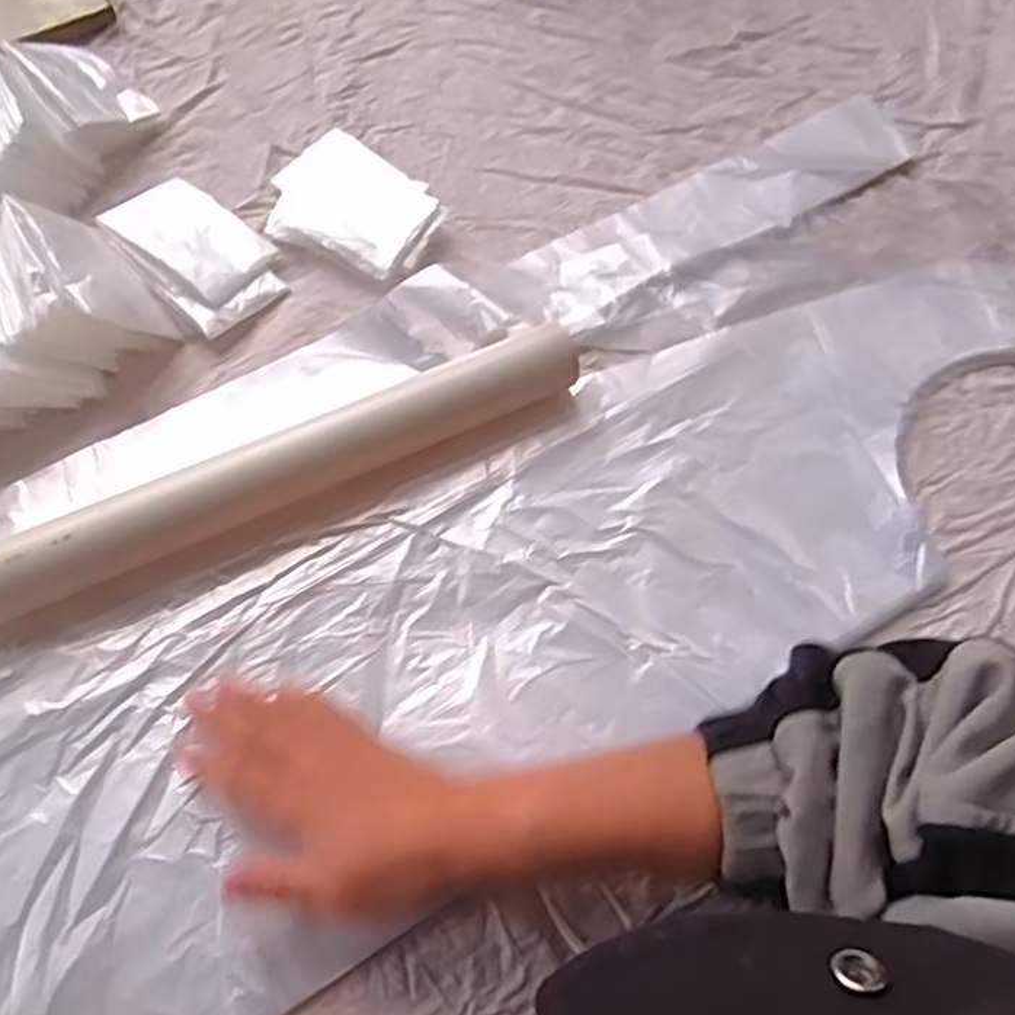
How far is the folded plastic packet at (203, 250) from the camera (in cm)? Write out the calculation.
Opposite edges: (146, 191), (258, 315)
Actual size ~ 10.5 cm
Size in pixels = sqrt((258 - 146)**2 + (315 - 191)**2) = 167 px
Focal length ~ 850 px
Distance = focal length * actual size / size in pixels = 850 * 10.5 / 167 = 53.4 cm
